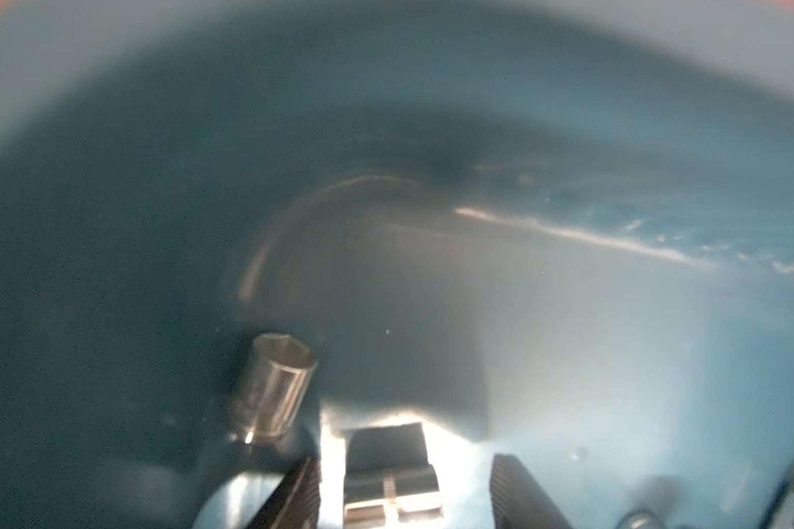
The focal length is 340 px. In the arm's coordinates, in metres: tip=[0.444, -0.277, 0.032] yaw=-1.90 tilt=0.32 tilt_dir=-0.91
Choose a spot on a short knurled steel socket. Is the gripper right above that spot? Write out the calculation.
Short knurled steel socket: at (392, 506)
Going straight down, the gripper lands at: (405, 439)
Error right in the image: about -0.006 m
Error up in the image: about -0.011 m
Image right, in the arm's axes = (cos(yaw), sin(yaw)) = (cos(-1.90), sin(-1.90)) = (-0.323, -0.946)
Image up, in the arm's axes = (-sin(yaw), cos(yaw)) = (0.946, -0.323)
Move = error right * image right + error up * image up = -0.006 * (-0.323, -0.946) + (-0.011) * (0.946, -0.323) = (-0.008, 0.009) m
New position = tip + move = (0.444, -0.277) + (-0.008, 0.009) = (0.436, -0.268) m
Distance to move = sqrt((-0.008)^2 + 0.009^2) = 0.012 m
Lined up (within 0.02 m)? 0.012 < 0.02, so yes
